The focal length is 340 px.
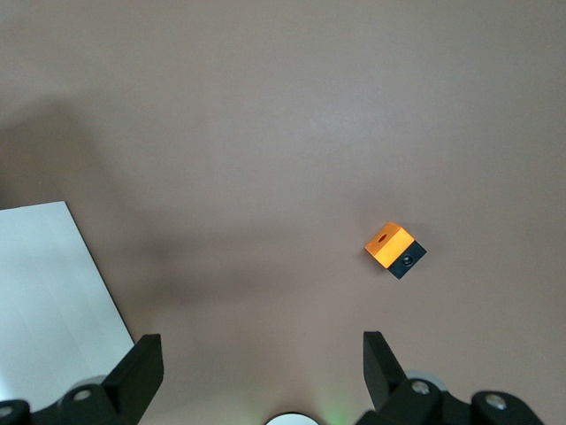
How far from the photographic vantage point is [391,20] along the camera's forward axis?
60.9 centimetres

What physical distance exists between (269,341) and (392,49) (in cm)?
61.0

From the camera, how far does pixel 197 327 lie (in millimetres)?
700

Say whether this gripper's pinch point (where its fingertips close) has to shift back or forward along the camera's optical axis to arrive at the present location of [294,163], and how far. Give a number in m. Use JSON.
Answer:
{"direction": "forward", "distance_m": 0.485}

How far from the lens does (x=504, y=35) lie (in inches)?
23.99

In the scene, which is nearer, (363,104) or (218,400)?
(363,104)

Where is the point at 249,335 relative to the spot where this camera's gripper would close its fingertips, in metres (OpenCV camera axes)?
(-0.062, 0.189, 0.537)

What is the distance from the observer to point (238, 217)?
2.186 feet

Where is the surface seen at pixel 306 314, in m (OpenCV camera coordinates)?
(0.043, 0.204, 0.694)

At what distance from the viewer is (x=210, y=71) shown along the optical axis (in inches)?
24.65

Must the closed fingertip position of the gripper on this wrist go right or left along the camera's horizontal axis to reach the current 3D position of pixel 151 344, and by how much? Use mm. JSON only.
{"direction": "left", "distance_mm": 44}

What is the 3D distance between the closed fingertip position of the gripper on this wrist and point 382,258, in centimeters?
47.1

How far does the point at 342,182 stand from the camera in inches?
25.70

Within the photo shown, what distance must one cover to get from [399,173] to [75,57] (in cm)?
64.1

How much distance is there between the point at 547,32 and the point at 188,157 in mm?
689

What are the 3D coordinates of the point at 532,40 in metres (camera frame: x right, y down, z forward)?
(0.445, -0.312, 0.610)

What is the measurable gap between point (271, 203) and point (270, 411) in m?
0.45

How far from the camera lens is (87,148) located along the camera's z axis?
2.133 feet

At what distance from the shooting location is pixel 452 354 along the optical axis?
2.300 ft

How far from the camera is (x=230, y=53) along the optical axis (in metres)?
0.62

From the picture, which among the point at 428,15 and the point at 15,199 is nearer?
the point at 428,15

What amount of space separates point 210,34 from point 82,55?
240 millimetres

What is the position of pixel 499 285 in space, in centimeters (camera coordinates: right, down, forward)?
(42.8, 14.3, 67.8)

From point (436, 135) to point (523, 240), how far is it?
0.27 m
